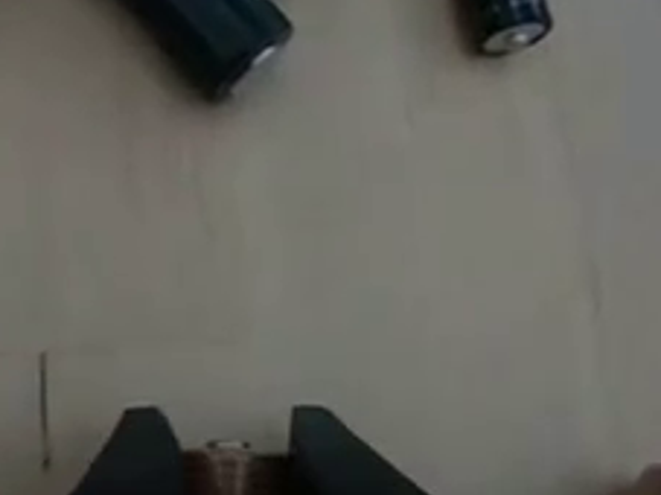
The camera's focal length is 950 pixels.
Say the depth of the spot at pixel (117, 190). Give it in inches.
4.6

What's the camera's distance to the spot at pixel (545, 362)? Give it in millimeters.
130

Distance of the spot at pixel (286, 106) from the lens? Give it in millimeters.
128

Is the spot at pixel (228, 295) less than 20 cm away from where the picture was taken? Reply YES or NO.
YES

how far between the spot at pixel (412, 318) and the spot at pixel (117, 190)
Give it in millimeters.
41

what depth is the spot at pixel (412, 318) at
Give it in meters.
0.125

